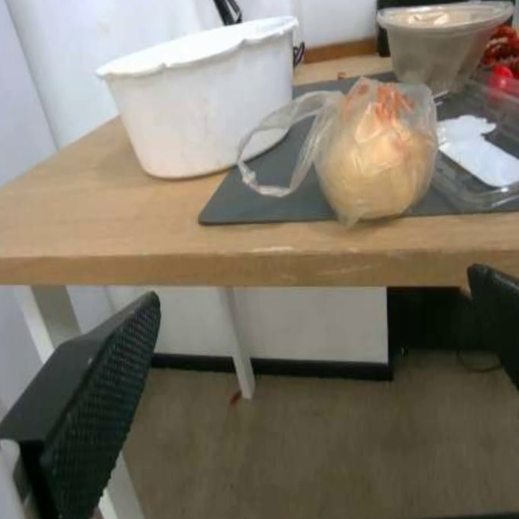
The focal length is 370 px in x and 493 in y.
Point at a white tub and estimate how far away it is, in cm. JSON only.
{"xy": [189, 95], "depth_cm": 34.7}
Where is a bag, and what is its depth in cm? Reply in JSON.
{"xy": [371, 144], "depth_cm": 24.0}
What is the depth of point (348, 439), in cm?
95.9
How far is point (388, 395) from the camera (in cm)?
103.5
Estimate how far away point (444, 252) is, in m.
0.228
